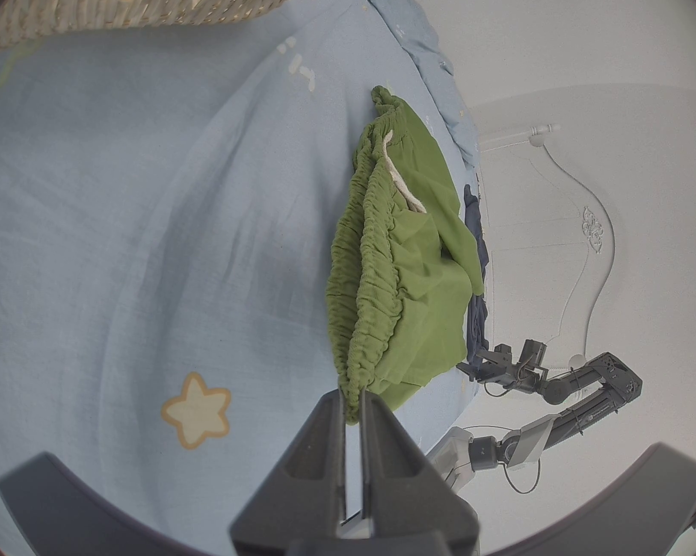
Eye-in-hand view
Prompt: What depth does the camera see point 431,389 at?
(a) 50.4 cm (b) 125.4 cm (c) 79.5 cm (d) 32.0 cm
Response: d

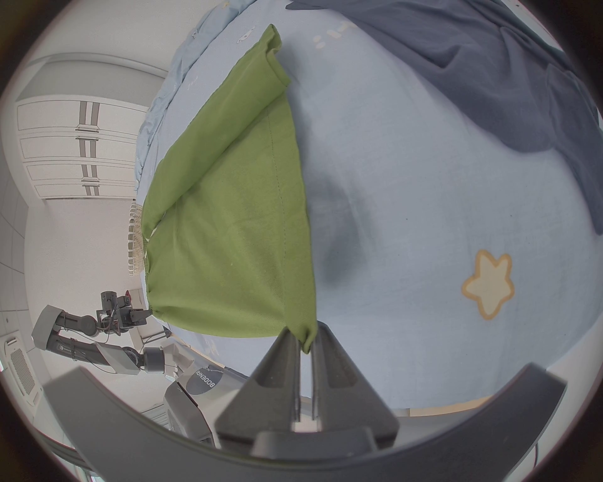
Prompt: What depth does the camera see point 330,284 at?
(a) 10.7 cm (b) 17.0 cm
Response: a

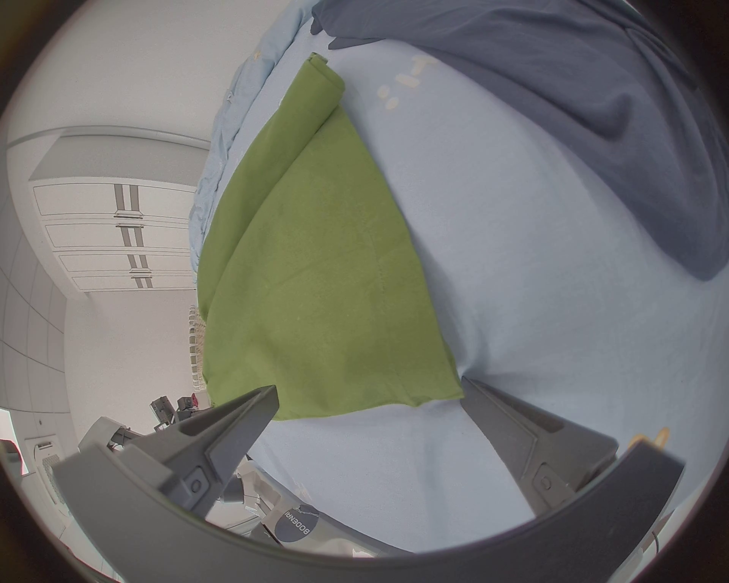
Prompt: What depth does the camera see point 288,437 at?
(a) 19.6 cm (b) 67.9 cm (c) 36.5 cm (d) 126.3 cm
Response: a

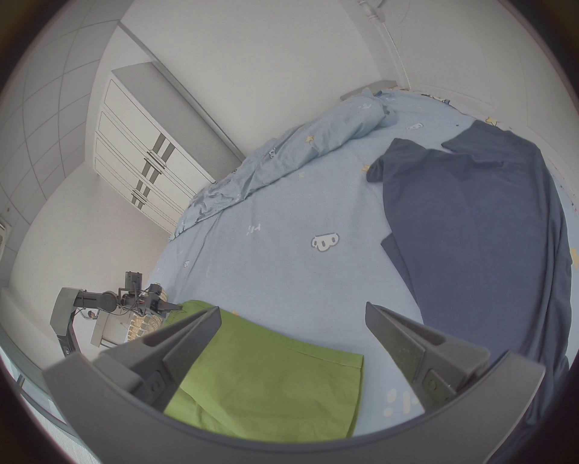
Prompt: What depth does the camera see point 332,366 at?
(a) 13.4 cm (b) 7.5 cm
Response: a

